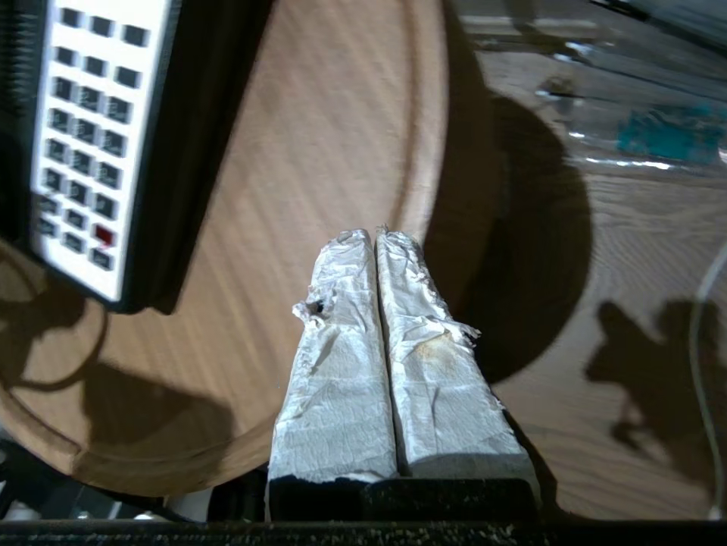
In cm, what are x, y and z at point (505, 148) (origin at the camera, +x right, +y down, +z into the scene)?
(21.6, -19.1, 76.5)

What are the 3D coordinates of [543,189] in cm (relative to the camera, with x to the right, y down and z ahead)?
(26.8, -12.6, 75.1)

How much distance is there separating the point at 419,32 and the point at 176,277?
16.8cm

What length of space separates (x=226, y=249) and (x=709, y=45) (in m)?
0.548

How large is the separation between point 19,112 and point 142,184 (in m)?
0.095

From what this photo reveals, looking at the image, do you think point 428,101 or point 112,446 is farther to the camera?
point 112,446

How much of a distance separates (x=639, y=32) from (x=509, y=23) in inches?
6.80

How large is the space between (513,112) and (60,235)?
672 mm

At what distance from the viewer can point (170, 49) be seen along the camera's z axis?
0.195 metres

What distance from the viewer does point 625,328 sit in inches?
28.44

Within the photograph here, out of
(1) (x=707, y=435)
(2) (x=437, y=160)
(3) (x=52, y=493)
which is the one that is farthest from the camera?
(1) (x=707, y=435)

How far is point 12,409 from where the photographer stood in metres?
0.308

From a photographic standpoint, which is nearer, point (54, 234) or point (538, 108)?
point (54, 234)

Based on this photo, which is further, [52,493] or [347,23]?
[52,493]

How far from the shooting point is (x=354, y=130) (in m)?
0.209

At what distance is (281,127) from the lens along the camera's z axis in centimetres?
22.4

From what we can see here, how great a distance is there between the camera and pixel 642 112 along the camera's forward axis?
61.9 centimetres

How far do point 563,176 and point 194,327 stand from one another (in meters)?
0.640

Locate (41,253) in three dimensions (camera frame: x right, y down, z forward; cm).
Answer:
(-17.8, -1.1, 25.5)

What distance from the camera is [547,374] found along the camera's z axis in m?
0.770

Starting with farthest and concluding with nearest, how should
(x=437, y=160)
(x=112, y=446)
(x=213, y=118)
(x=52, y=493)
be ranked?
1. (x=52, y=493)
2. (x=112, y=446)
3. (x=213, y=118)
4. (x=437, y=160)

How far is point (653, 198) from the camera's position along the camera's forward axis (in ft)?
2.271

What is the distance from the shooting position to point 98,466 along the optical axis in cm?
27.5
